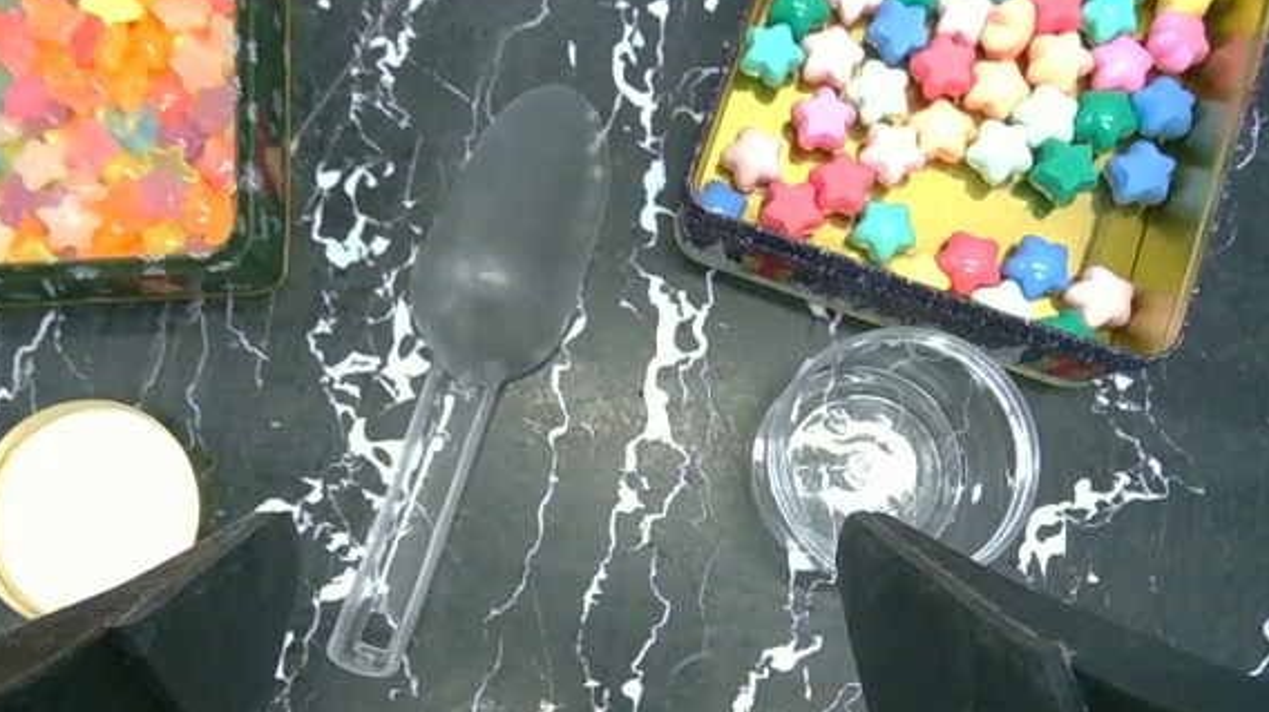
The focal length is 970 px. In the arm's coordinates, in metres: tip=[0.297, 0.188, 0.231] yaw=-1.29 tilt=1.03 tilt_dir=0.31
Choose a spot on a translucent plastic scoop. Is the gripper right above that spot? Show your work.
Translucent plastic scoop: pixel (508, 246)
Where the gripper would land: (593, 546)
Error right in the picture: about -0.028 m
Error up in the picture: about 0.104 m
Picture right, in the arm's axes = (cos(yaw), sin(yaw)) = (cos(-1.29), sin(-1.29)) = (0.277, -0.961)
Picture up, in the arm's axes = (-sin(yaw), cos(yaw)) = (0.961, 0.277)
Move = error right * picture right + error up * picture up = -0.028 * (0.277, -0.961) + 0.104 * (0.961, 0.277) = (0.092, 0.056) m
Target = tip + move = (0.297, 0.188) + (0.092, 0.056) = (0.389, 0.244) m
Length of the move = sqrt(0.092^2 + 0.056^2) = 0.108 m
Lined up (within 0.02 m)? 0.108 >= 0.02, so no
